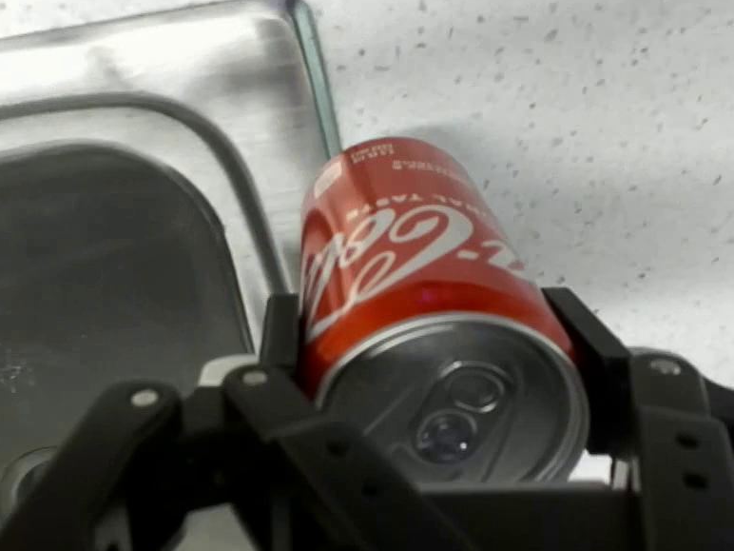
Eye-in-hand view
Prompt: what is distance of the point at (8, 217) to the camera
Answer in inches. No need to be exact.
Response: About 15 in

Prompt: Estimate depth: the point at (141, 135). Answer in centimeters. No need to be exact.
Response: About 24 cm

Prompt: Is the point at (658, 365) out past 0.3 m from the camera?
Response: No

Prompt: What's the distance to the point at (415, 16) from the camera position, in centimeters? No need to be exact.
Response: About 23 cm

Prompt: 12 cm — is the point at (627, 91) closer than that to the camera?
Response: No

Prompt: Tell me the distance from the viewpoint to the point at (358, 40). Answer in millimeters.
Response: About 231 mm

